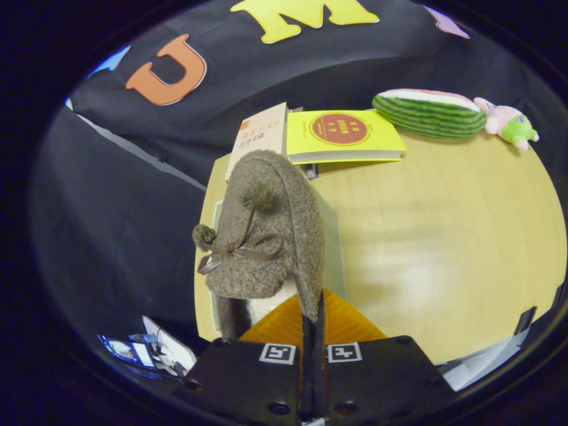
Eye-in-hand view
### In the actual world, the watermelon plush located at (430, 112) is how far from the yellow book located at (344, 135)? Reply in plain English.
As the crow flies, the watermelon plush located at (430, 112) to the yellow book located at (344, 135) is 8.4 inches.

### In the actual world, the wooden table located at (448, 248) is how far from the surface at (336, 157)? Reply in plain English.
As the crow flies, the wooden table located at (448, 248) to the surface at (336, 157) is 12.6 inches.

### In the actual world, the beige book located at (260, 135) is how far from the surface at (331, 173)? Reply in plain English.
As the crow flies, the beige book located at (260, 135) to the surface at (331, 173) is 8.9 inches.

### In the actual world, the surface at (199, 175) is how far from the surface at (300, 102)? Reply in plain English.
As the crow flies, the surface at (199, 175) to the surface at (300, 102) is 26.1 inches.

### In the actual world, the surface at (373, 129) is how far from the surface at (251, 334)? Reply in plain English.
As the crow flies, the surface at (373, 129) to the surface at (251, 334) is 19.5 inches.

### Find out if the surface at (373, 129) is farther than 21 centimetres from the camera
yes

